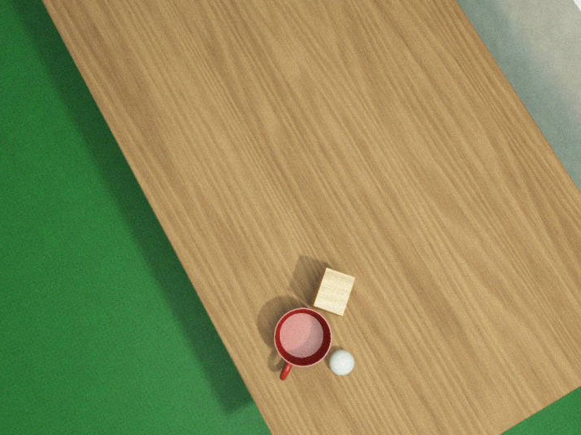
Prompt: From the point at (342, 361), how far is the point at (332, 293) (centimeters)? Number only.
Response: 12

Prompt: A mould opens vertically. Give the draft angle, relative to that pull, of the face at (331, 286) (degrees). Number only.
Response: 90

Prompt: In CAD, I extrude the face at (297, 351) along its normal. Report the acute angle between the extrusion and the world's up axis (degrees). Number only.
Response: 1

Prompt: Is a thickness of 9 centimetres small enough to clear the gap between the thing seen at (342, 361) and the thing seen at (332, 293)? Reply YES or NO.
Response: NO

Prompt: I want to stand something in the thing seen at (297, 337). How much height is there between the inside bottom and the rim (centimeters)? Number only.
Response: 8

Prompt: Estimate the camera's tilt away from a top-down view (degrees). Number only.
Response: 9

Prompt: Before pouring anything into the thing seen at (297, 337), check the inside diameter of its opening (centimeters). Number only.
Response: 8

